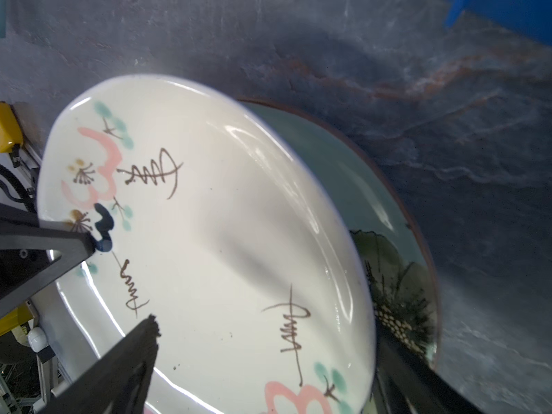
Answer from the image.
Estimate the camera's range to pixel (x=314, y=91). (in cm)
Around 12 centimeters.
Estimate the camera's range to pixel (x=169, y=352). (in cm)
Around 16 centimeters.
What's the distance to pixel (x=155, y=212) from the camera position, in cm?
Around 13 centimeters.
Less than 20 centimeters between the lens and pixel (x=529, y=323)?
Yes.
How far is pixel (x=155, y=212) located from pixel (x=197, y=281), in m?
Around 0.05 meters.
